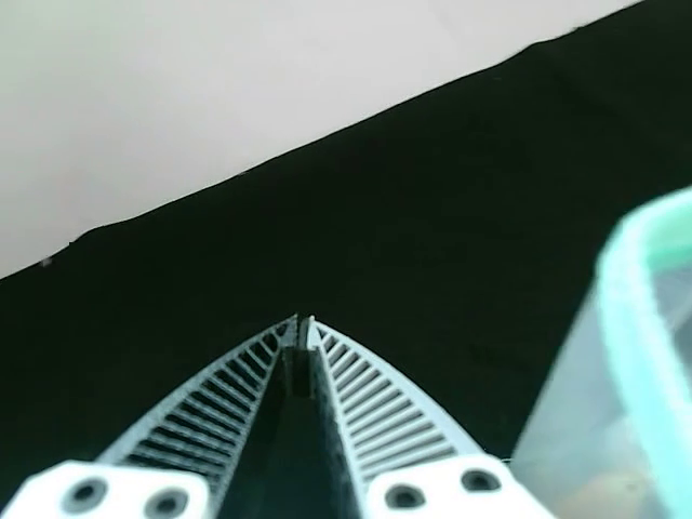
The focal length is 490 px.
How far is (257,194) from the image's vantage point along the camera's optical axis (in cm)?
35.2

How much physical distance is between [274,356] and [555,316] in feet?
0.715

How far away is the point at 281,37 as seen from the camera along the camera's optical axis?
15.62 inches

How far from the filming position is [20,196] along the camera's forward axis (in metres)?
0.387

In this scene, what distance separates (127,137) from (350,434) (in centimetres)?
36.3

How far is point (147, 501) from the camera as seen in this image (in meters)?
0.068

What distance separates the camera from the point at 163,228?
1.144 ft

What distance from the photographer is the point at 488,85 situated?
1.240 feet

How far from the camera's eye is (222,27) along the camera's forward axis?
389 millimetres

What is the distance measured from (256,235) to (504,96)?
8.35 inches

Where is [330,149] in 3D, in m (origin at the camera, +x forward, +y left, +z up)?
(0.362, 0.003, 0.077)

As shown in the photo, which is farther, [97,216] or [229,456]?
[97,216]

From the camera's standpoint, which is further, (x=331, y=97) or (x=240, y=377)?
(x=331, y=97)

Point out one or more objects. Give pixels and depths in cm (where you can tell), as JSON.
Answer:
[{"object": "pouch", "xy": [638, 357]}, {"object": "white wall", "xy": [216, 97], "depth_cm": 39.3}]

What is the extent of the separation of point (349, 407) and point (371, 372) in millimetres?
11

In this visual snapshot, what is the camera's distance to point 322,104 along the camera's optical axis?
0.397 m

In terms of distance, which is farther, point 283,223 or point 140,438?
point 283,223

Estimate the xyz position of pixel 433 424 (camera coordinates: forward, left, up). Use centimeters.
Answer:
(9.1, -1.8, -3.1)
